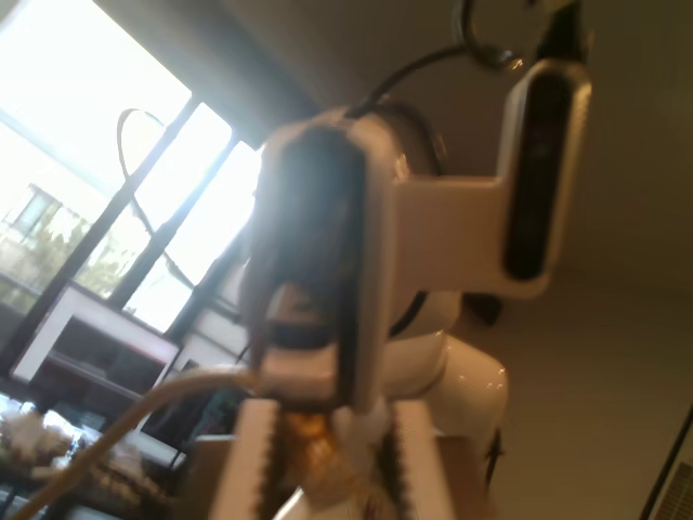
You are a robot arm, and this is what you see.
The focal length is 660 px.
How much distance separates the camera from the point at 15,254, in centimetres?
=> 288.6 cm or so.
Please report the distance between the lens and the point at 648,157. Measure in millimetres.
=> I'd say 2198 mm.
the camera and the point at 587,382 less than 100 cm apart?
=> no
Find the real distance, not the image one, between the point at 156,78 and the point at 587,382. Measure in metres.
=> I'd say 2.298 m.
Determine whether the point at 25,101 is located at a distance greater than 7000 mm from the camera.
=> no
